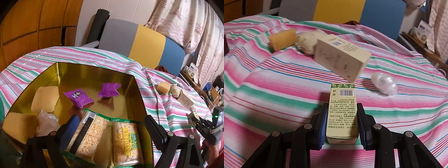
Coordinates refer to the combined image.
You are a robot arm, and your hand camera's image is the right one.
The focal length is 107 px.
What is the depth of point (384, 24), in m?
0.78
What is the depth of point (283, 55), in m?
0.19
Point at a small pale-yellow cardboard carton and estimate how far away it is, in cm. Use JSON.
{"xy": [342, 112], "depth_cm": 10.4}
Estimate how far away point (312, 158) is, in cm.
8.8
